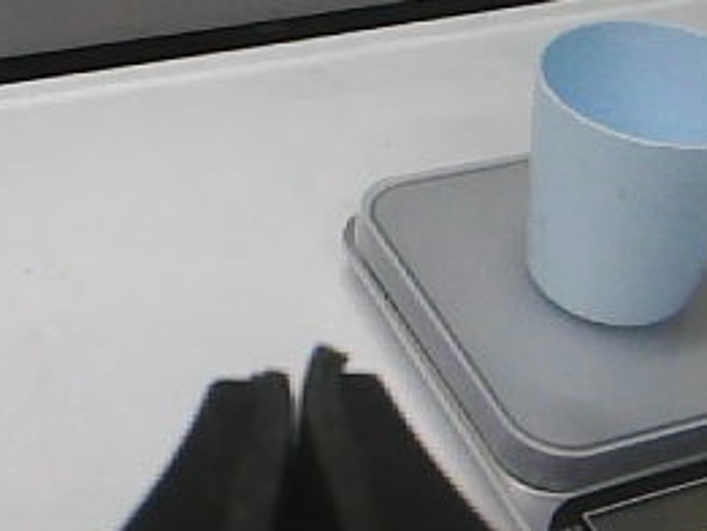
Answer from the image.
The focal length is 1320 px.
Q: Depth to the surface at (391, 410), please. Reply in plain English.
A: I'd estimate 11.3 cm.
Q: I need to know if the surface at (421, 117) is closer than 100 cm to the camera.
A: yep
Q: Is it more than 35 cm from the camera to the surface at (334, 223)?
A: yep
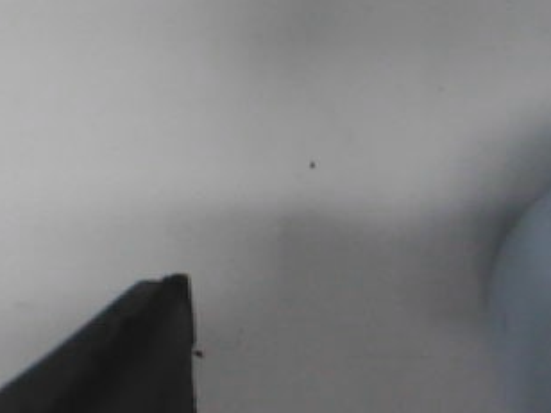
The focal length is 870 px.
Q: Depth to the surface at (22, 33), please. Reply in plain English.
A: I'd estimate 16.8 cm.
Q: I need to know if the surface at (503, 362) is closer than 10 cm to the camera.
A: nope
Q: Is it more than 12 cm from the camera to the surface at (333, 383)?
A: yep
